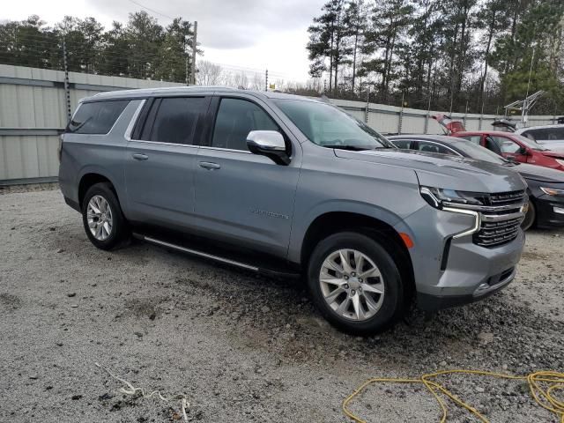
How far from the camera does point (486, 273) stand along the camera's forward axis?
2.93 metres

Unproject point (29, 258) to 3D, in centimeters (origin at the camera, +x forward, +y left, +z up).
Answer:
(506, 291, -54)

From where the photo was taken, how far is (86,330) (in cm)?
340

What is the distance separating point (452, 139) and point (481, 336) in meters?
4.65

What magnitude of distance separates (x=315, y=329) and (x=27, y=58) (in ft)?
45.1

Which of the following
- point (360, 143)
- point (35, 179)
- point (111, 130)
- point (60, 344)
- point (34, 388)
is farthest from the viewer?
point (35, 179)

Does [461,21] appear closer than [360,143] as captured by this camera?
No

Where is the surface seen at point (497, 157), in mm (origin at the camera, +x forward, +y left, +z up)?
(7383, -3627, 912)

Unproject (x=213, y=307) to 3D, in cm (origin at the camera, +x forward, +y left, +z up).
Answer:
(386, 60, -85)

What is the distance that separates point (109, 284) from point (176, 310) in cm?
99

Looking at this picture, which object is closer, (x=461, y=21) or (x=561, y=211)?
(x=561, y=211)

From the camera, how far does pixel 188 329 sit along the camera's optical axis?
11.3 ft

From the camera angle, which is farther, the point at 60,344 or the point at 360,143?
the point at 360,143

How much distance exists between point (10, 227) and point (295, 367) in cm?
539

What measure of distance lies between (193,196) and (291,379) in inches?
81.1

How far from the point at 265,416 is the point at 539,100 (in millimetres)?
44670

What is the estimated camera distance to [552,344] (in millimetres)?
3354

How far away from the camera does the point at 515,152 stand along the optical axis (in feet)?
28.9

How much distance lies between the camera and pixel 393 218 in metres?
3.01

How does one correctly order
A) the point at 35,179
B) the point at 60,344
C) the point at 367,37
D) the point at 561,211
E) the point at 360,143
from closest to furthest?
1. the point at 60,344
2. the point at 360,143
3. the point at 561,211
4. the point at 35,179
5. the point at 367,37

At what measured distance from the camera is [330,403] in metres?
2.59

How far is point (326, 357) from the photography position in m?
3.10

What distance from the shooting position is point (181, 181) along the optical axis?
4.28 m
